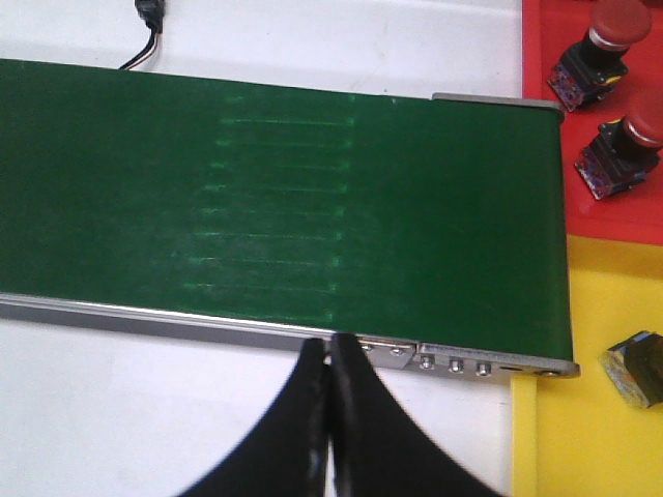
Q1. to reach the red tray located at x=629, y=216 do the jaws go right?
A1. Yes.

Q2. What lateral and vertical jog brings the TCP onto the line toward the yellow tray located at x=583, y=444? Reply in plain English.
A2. Needs 14.3 cm right and 14.5 cm down to point at the yellow tray located at x=583, y=444.

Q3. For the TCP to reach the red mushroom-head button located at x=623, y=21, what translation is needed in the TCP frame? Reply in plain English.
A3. The fingertips need to go 17.8 cm right, 8.4 cm up and 24.9 cm forward.

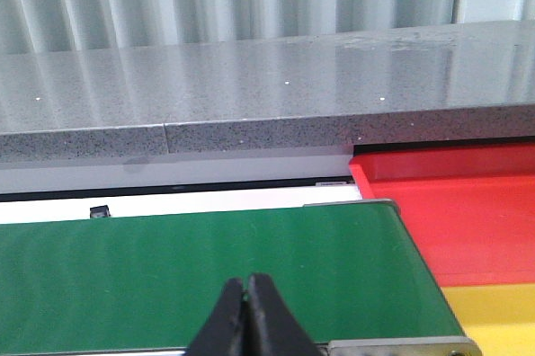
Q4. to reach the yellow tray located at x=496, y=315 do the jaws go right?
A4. Yes.

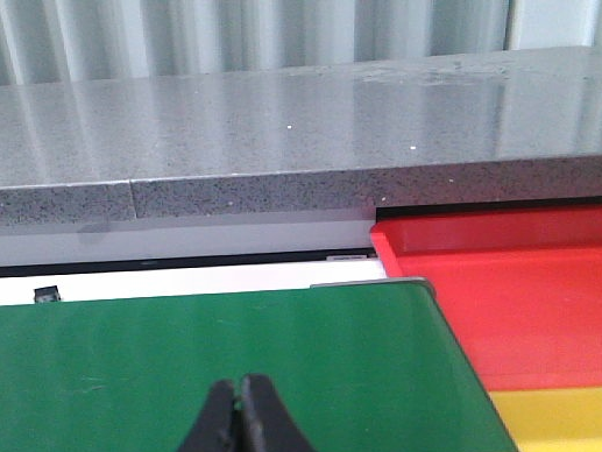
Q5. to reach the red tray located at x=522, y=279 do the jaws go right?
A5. Yes.

